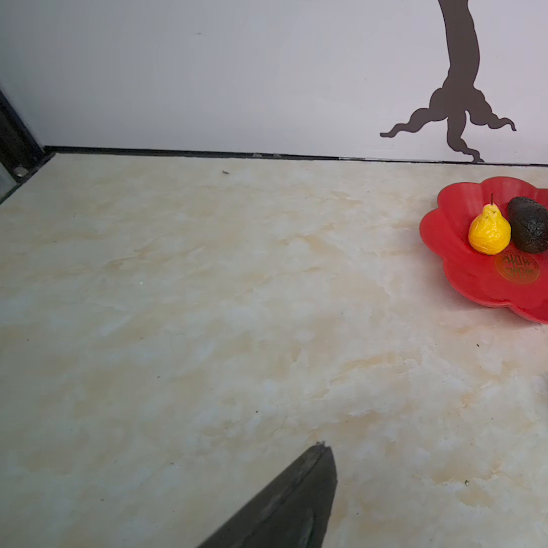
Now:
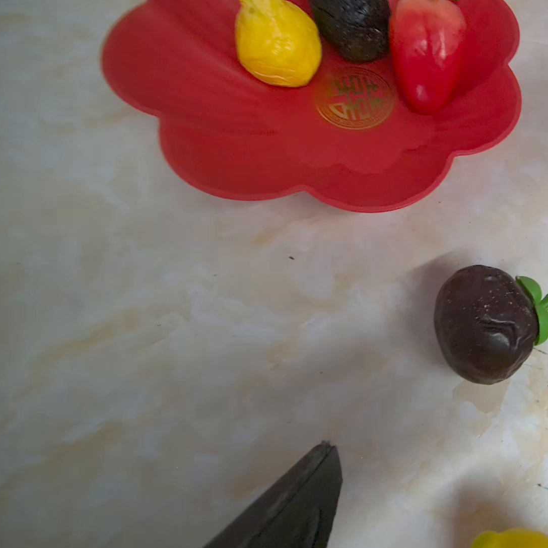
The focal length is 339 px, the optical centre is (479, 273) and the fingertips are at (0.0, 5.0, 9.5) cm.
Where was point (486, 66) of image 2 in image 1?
out of view
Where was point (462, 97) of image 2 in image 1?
out of view
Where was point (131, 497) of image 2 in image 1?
[378, 460]
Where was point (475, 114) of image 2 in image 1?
out of view
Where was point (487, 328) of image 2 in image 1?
out of view
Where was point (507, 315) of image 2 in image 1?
out of view
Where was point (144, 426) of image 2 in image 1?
[390, 419]
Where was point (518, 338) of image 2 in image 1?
out of view
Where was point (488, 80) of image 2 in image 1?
out of view
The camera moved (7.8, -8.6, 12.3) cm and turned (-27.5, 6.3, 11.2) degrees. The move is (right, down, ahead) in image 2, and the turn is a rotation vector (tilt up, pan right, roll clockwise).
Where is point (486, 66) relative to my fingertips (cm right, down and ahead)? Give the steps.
Match in image 1: out of view, so can't triangulate
Depth ≈ 25.7 cm
Right of the camera ≈ 0.5 cm
Down from the camera ≈ -14.7 cm
Offset = (right, down, depth) - fingertips = (0.5, -14.7, 25.7) - (0.0, 5.0, 9.5) = (0.5, -19.7, 16.2) cm
Is that point where the fingertips would close? no
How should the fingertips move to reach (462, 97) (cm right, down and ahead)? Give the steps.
Match in image 1: out of view, so can't triangulate
Depth ≈ 26.6 cm
Right of the camera ≈ -1.4 cm
Down from the camera ≈ -12.9 cm
Offset = (right, down, depth) - fingertips = (-1.4, -12.9, 26.6) - (0.0, 5.0, 9.5) = (-1.4, -17.9, 17.1) cm
Is that point where the fingertips would close? no
